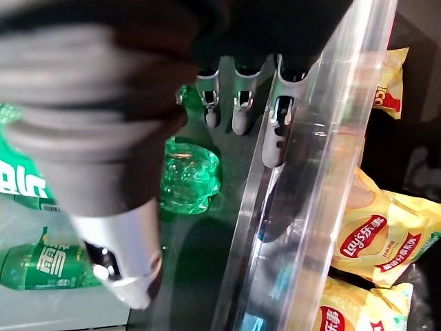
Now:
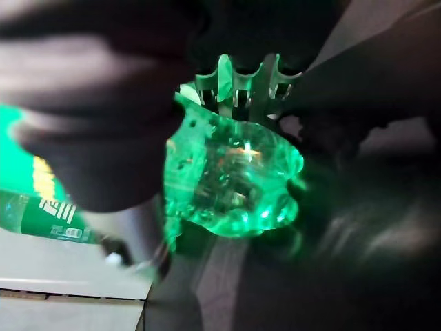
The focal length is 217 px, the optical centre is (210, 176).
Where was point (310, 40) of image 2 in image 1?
on the gripper
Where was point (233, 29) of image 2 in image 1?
on the gripper
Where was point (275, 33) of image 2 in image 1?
on the gripper
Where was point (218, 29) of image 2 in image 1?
on the gripper
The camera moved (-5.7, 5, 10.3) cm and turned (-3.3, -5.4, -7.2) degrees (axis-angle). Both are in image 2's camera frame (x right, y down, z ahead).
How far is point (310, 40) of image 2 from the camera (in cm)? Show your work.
Same point in image 1: it moves with the camera, so can't triangulate
Depth by eye ≈ 7.6 cm
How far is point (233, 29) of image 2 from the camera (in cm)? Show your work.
Same point in image 1: it moves with the camera, so can't triangulate
Depth by eye ≈ 6.5 cm
